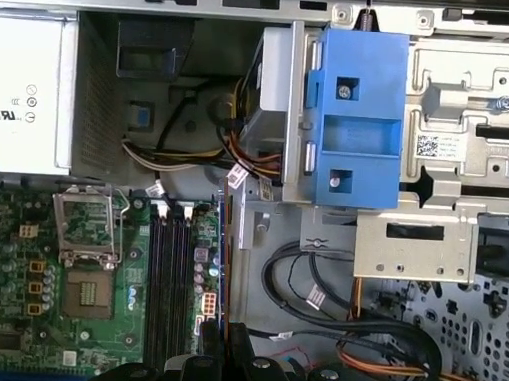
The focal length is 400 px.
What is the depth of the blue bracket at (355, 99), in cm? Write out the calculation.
Actual size ≈ 8.1 cm
Edge pixels: (348, 206), (360, 31)
Size in pixels = √((360 - 348)² + (206 - 31)²) = 175 px
Distance from the camera = focal length × actual size / size in pixels = 400 × 8.1 / 175 = 18.5 cm
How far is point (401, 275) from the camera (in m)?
0.194
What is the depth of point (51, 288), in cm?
34.0
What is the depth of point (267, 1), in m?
0.184
